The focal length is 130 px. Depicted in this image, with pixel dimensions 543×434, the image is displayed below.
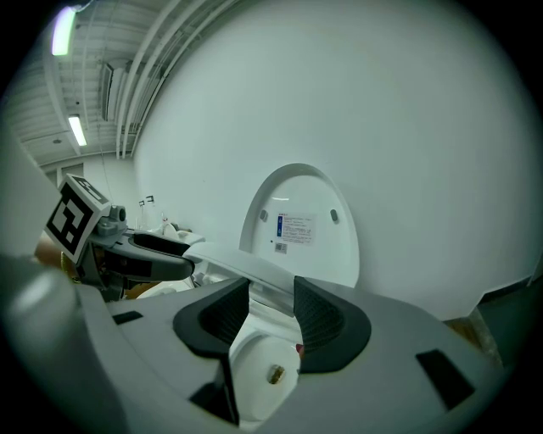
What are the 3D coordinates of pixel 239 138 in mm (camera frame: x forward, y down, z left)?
(605, -406, 159)

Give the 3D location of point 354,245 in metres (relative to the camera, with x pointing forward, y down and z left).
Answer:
(0.333, 0.089, -0.249)

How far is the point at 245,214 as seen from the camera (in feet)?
2.26

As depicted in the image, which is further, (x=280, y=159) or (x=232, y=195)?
(x=232, y=195)

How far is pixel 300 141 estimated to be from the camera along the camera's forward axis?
46.6 centimetres

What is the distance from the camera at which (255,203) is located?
490 millimetres

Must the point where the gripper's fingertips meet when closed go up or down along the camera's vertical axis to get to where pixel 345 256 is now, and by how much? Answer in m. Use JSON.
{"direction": "down", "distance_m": 0.081}

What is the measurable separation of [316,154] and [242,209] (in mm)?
458

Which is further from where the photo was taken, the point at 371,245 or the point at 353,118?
the point at 371,245

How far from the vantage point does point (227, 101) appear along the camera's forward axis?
23.25 inches

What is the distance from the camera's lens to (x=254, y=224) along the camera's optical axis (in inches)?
20.35

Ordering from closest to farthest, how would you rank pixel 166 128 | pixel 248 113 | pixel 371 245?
pixel 371 245 → pixel 248 113 → pixel 166 128

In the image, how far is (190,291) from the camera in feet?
0.23

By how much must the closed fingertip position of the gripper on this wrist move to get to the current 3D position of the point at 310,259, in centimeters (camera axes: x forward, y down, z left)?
(33.2, 10.8, -15.3)

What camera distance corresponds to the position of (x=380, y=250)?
0.40 m

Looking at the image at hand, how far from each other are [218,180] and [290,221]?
0.54 metres

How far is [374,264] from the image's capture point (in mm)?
417

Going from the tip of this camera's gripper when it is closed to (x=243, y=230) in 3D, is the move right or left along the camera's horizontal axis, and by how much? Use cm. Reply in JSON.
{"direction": "left", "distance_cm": 9.5}

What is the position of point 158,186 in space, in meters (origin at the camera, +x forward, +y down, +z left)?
(1.391, -0.390, 1.516)

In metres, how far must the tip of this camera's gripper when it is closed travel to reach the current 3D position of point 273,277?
0.01

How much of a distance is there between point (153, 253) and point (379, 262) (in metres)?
0.66

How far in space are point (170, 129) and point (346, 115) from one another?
5.259ft

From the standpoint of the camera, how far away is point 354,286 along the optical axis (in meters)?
0.31

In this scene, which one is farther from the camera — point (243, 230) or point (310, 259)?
point (243, 230)

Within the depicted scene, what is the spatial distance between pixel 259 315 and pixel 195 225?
0.87m

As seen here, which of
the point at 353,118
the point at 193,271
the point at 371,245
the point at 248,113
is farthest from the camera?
the point at 248,113

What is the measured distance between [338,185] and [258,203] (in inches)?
12.26
